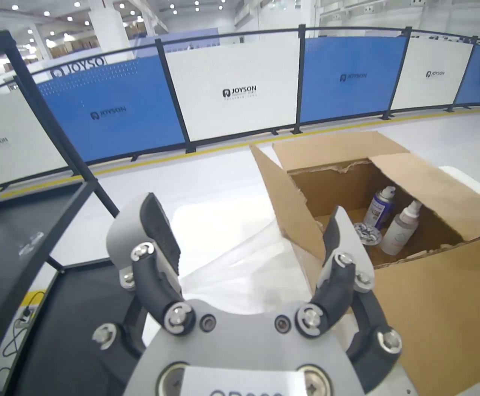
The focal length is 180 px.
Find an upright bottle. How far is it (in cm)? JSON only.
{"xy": [401, 232], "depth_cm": 32.2}
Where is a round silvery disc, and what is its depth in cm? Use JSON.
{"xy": [368, 232], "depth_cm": 35.3}
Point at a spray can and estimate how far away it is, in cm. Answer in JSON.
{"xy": [379, 210], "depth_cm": 37.9}
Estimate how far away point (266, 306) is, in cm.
33.1
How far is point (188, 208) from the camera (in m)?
0.57
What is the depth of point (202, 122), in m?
2.26
